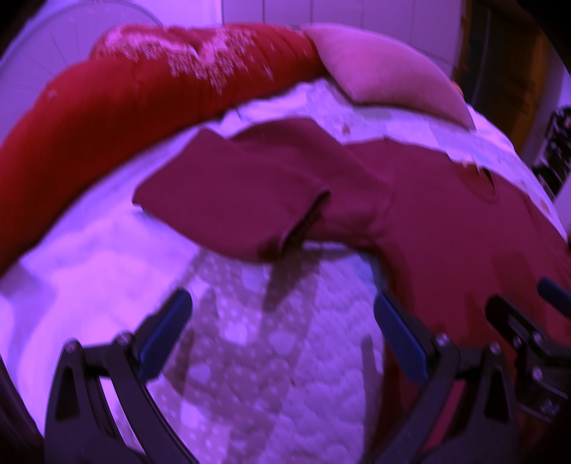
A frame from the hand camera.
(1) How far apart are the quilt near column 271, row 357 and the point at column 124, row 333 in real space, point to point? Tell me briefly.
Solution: About 8 centimeters.
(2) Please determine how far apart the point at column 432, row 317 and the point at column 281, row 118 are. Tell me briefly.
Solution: approx 21 centimeters
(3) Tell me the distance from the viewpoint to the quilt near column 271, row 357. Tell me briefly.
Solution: Estimated at 11 centimeters.
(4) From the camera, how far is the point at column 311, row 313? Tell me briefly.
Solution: About 13 centimeters from the camera.
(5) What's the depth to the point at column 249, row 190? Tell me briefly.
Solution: 16 centimeters from the camera.
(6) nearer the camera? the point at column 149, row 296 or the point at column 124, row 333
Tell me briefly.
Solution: It looks like the point at column 124, row 333 is nearer.
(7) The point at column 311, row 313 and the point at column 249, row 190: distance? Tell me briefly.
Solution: I get 10 centimeters.
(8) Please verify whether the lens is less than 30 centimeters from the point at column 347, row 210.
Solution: Yes.
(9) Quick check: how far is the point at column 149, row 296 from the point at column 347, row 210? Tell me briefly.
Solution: I'd say 16 centimeters.
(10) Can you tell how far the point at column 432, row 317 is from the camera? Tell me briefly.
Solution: Looks like 11 centimeters.
